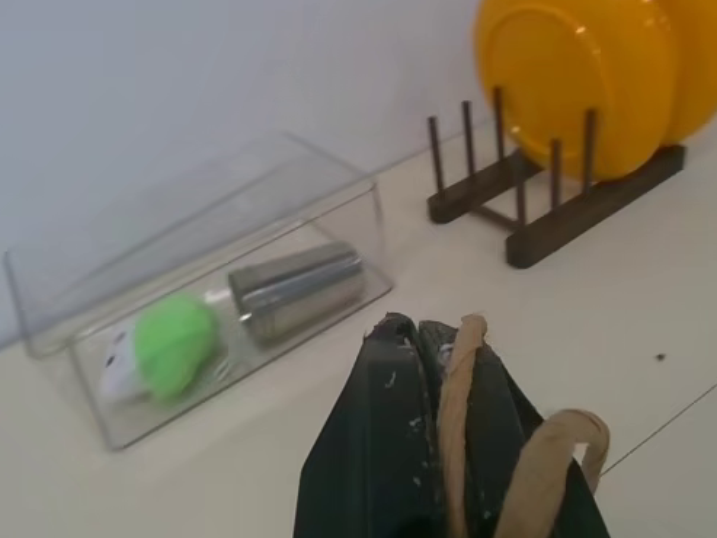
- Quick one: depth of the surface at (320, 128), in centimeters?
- About 57.5cm.
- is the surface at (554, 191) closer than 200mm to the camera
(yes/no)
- No.
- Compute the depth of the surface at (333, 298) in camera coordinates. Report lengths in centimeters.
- About 42.0cm.
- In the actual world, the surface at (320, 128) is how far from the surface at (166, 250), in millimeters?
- About 194mm.
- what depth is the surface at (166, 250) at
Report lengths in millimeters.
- About 498mm.
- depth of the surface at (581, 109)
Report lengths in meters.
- About 0.439m.
